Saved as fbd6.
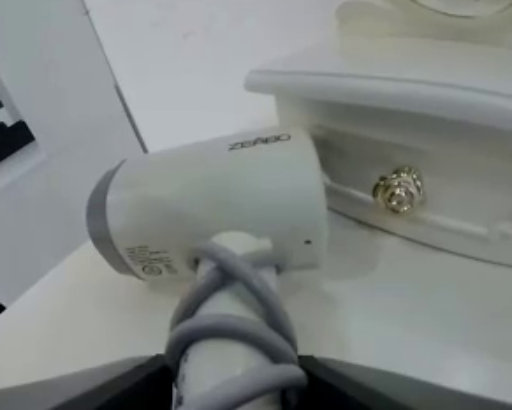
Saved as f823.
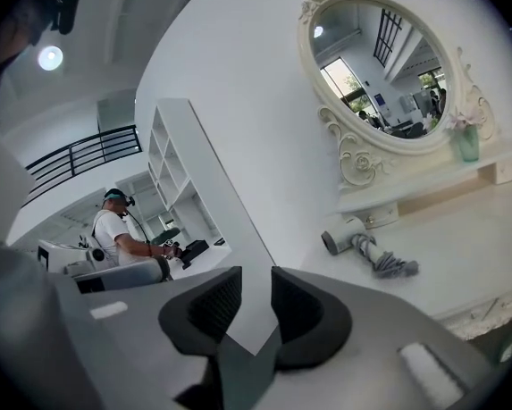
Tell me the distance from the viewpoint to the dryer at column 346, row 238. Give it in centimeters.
31.6 centimetres from the camera.

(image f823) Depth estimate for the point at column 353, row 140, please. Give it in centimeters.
The camera is 35.8 centimetres from the point at column 353, row 140.

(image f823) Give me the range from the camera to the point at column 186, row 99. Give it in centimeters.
About 79.4 centimetres.

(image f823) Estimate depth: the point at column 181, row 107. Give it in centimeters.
Estimated at 75.8 centimetres.

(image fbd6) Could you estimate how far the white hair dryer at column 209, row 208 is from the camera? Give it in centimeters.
I'd say 10.3 centimetres.

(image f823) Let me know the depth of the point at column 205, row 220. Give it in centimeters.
I'd say 137.2 centimetres.

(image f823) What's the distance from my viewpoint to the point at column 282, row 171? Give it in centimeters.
63.1 centimetres, roughly.

